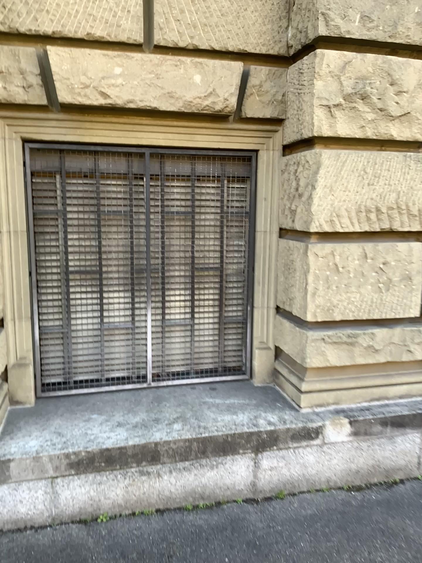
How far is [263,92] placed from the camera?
110 inches

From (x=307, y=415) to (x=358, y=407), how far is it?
36 cm

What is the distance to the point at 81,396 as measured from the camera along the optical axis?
2.93 meters

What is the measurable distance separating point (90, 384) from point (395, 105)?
2505 millimetres

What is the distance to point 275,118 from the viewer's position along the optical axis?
2840 mm

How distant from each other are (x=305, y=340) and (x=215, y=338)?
2.44ft

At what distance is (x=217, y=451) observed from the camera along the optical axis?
8.32 ft

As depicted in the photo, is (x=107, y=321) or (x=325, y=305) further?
(x=107, y=321)

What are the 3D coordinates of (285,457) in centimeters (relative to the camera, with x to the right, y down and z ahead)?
(43, 103, 265)

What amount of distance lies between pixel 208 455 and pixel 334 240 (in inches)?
54.2

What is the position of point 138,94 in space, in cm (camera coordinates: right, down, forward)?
(-39, -99, 256)

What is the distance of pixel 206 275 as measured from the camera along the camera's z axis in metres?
3.16

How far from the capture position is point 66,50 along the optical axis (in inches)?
97.6

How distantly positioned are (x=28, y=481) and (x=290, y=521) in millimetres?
1337

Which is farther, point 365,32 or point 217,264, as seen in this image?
point 217,264

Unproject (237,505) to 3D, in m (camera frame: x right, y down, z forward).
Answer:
(0.15, 1.26, 2.56)

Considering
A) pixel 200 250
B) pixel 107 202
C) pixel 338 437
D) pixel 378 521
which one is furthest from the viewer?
pixel 200 250

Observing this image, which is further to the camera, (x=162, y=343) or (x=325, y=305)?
(x=162, y=343)

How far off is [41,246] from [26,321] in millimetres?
456

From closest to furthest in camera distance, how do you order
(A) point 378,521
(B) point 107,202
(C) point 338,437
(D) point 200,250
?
(A) point 378,521
(C) point 338,437
(B) point 107,202
(D) point 200,250

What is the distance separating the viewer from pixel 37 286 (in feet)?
9.36

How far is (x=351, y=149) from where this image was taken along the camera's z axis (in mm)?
2584

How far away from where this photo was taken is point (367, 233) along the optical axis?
2.68m
